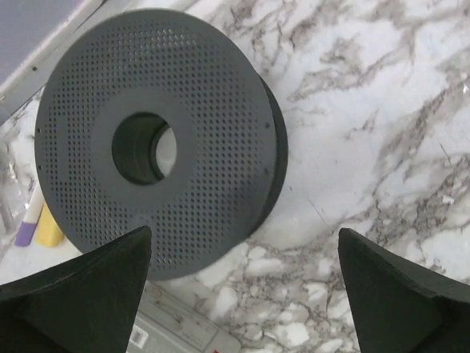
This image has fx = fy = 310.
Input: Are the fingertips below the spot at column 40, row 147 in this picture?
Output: Yes.
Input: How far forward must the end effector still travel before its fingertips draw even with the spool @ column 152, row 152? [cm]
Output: 14.0 cm or so.
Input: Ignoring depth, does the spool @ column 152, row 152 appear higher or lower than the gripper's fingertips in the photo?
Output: The spool @ column 152, row 152 is higher in the photo.
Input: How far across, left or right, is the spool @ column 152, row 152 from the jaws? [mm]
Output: Probably 93 mm to the left.
